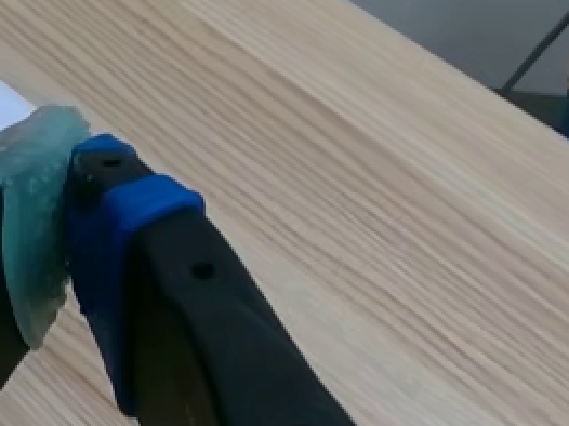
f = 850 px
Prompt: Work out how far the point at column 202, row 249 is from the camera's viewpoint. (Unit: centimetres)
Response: About 9.6 centimetres.

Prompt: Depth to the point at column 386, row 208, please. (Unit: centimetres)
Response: About 33.0 centimetres.

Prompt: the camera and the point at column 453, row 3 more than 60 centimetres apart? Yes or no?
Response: Yes.

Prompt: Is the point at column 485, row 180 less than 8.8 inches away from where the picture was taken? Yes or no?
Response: No.

